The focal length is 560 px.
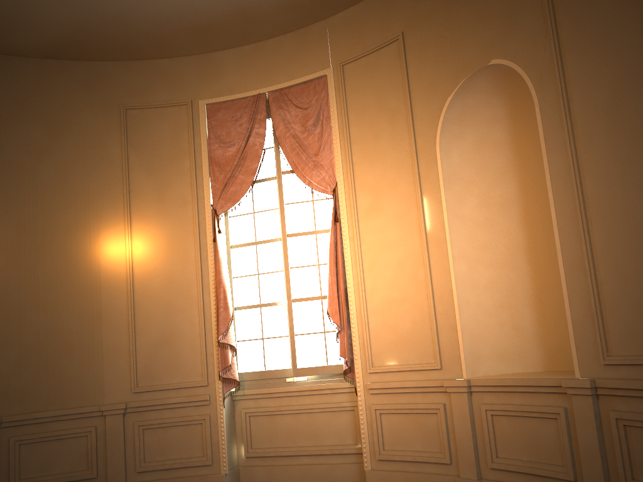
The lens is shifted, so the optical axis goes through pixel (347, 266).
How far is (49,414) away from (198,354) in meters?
1.36

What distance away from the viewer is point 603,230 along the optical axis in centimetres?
322

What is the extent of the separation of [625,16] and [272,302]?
3.68 metres

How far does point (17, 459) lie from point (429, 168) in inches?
169

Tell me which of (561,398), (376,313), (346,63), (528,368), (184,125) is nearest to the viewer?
(561,398)

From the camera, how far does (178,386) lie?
517cm

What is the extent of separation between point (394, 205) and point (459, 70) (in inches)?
46.1

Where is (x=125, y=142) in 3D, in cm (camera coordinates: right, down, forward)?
(-218, -123, 548)

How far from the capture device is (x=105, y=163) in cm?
544

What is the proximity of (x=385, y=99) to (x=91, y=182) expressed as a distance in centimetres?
293

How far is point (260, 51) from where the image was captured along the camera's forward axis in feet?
18.0

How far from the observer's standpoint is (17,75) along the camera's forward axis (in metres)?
5.33

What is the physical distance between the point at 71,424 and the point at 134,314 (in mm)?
1104

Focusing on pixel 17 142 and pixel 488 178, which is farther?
pixel 17 142

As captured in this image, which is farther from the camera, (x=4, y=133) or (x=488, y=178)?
(x=4, y=133)

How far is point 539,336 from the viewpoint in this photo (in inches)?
165

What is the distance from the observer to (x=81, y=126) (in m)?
5.45

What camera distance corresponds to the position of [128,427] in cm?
511

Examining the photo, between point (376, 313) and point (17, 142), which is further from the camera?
point (17, 142)

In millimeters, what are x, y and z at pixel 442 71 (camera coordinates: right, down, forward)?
(751, -1544, 4396)

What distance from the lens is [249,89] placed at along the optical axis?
5481mm

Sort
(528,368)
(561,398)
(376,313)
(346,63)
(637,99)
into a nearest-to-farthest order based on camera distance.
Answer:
(637,99)
(561,398)
(528,368)
(376,313)
(346,63)

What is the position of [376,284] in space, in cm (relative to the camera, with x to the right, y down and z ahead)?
(25, 15, 475)
